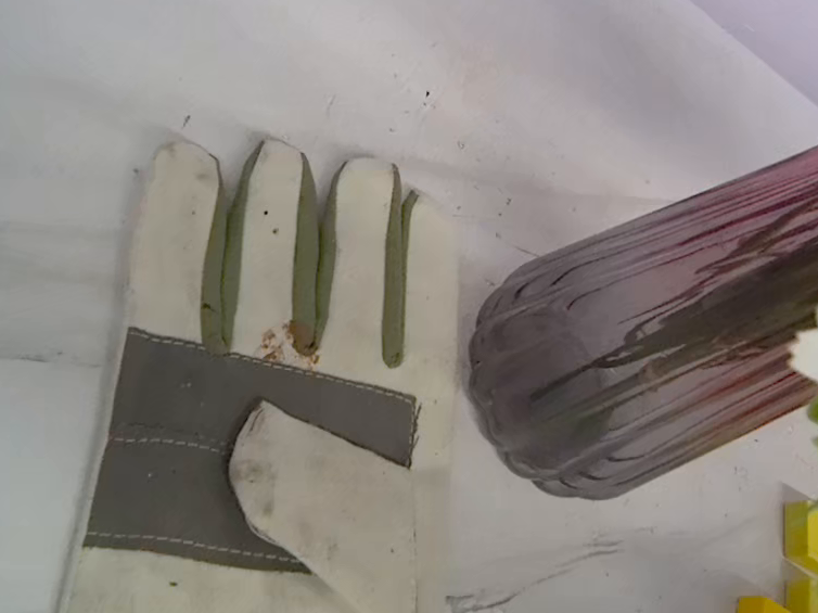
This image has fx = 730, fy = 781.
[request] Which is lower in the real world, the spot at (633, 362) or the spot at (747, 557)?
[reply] the spot at (747, 557)
